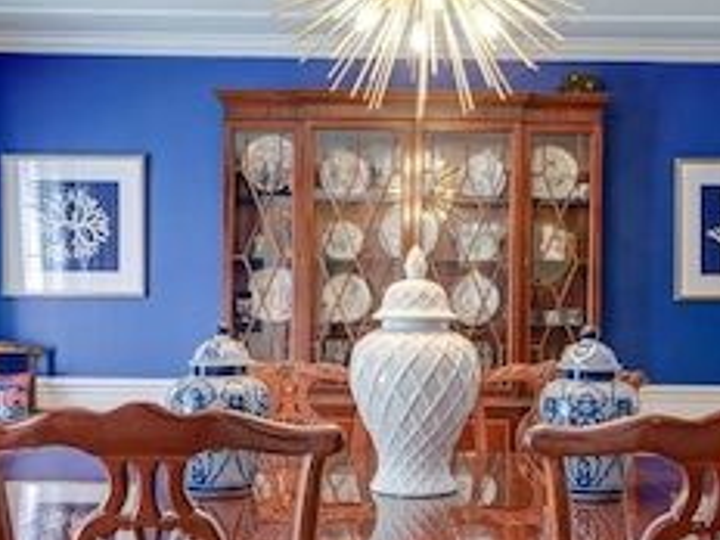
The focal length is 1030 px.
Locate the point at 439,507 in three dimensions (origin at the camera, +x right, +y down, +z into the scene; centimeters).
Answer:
(15, 44, 189)

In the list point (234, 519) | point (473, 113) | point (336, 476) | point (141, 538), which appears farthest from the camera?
point (473, 113)

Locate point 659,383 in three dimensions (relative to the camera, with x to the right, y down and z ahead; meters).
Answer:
(1.37, 0.52, 4.60)

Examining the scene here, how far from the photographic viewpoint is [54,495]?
6.87 ft

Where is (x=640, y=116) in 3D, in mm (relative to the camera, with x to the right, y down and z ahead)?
(1292, -702, 4649)

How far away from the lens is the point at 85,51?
479 cm

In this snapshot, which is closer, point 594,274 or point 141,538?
point 141,538

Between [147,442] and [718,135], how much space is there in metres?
3.91

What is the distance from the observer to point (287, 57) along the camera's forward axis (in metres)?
4.80

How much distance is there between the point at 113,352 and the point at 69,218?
0.63 meters

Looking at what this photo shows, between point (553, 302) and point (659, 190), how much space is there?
744 mm

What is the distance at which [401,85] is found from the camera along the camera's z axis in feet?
15.1

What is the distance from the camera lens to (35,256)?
478 centimetres

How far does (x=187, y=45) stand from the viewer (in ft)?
15.6

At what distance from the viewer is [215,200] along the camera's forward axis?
4.76 meters

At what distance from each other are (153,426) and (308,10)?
3.23 metres

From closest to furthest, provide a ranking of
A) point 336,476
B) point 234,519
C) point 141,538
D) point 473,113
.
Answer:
1. point 141,538
2. point 234,519
3. point 336,476
4. point 473,113

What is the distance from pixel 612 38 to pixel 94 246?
8.24 ft

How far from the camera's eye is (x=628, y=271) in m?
4.62

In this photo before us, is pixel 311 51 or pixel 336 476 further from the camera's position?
pixel 311 51

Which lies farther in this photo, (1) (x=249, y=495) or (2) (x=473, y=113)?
(2) (x=473, y=113)

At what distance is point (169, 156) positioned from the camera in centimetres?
477

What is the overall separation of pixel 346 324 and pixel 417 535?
281 cm
